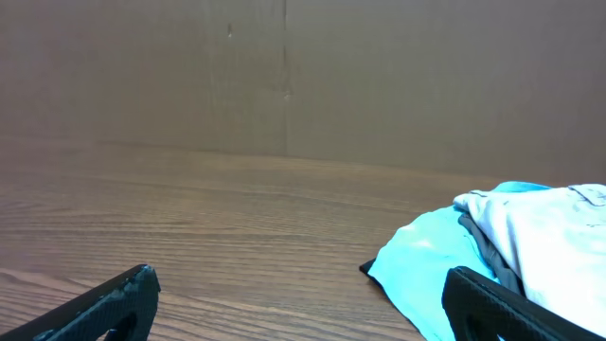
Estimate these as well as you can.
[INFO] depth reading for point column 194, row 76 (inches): 23.3
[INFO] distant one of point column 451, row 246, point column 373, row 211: point column 373, row 211
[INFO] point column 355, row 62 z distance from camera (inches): 21.5
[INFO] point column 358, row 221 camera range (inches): 17.5
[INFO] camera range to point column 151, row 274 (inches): 3.6
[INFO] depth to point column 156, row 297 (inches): 3.8
